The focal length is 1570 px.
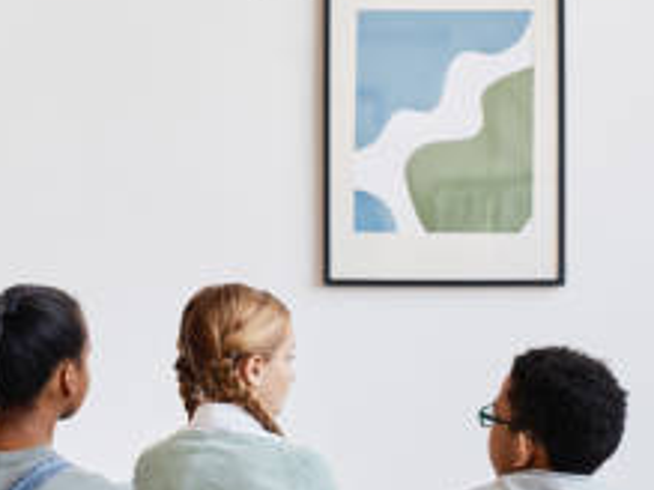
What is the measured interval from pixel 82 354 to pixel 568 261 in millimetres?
1953

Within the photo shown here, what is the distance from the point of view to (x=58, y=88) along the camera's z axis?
13.6 feet

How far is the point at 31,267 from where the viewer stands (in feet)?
13.5

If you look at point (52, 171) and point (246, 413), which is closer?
point (246, 413)

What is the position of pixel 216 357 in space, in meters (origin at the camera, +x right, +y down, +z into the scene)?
(-0.18, 0.18, 2.57)

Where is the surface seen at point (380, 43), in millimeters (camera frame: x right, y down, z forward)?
(138, -529, 4175)

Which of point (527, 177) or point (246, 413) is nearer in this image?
point (246, 413)

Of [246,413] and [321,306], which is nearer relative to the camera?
[246,413]

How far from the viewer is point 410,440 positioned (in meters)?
4.15

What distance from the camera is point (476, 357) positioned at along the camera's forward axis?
164 inches

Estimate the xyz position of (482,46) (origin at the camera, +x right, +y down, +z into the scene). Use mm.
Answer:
(400, -518, 4188)

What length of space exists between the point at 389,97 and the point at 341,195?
11.3 inches

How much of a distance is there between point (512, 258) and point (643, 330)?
387mm

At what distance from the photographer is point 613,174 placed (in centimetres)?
422

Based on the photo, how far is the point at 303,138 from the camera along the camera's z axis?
4.16 meters

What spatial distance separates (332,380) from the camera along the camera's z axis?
4145mm

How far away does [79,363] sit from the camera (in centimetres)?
253

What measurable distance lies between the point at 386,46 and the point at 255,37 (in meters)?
0.35

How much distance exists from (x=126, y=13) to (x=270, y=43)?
1.28ft

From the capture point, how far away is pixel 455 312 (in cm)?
417

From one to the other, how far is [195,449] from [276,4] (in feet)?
6.39
